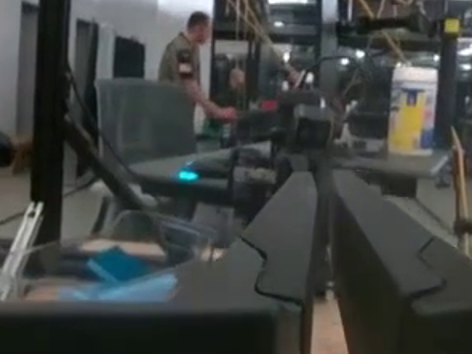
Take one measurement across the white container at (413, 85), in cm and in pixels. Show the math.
True span ≈ 10.0 cm
Opposite edges: (391, 109), (434, 112)
Span in pixels = sqrt((434 - 391)^2 + (112 - 109)^2) = 43 px
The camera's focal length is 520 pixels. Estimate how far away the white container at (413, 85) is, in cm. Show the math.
Depth = focal length * true span / span in pixels = 520 * 10.0 / 43 = 120.9 cm
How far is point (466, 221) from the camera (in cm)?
131.1
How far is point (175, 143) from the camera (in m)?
2.073
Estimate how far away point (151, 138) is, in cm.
193.0
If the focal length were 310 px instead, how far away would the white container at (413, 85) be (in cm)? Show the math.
Depth = focal length * true span / span in pixels = 310 * 10.0 / 43 = 72.1 cm
